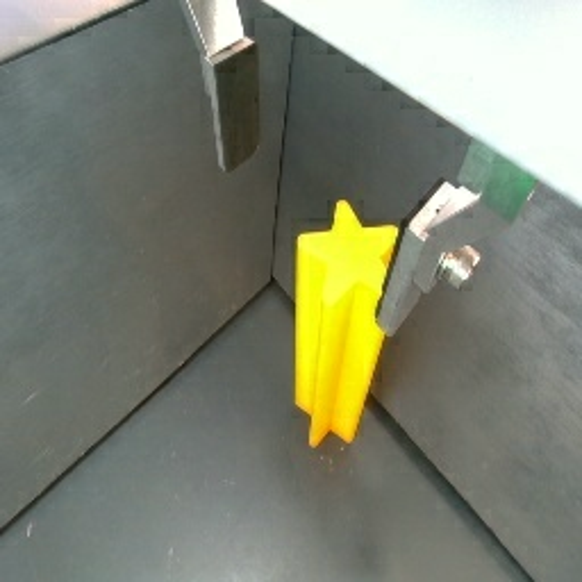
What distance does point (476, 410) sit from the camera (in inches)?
10.00

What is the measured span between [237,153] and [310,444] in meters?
0.200

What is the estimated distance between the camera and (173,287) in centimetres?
30.6

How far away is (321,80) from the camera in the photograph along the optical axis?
0.330m

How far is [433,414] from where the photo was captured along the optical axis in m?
0.269

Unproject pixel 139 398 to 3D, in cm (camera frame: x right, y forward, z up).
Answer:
(-12.1, 29.6, -6.6)

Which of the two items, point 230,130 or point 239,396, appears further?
point 239,396

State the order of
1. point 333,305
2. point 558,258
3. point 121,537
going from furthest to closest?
point 121,537 → point 558,258 → point 333,305

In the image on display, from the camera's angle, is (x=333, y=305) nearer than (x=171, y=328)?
Yes

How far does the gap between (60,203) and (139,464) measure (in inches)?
6.39

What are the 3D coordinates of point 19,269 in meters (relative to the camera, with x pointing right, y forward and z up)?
(-0.189, 0.252, 0.013)

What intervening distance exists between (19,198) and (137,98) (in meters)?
0.103

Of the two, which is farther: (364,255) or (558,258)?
(558,258)

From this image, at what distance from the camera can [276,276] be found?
0.352m

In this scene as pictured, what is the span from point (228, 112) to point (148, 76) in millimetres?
200

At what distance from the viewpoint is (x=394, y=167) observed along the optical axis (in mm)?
291

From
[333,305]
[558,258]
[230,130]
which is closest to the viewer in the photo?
[230,130]

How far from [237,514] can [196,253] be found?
0.538ft

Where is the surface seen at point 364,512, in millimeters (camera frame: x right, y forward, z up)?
(60, 264, -123)

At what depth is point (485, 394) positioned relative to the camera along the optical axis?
0.824ft

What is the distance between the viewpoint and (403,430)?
291 millimetres

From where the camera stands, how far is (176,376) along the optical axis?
1.037 ft

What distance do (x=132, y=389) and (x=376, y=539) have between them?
0.686 feet
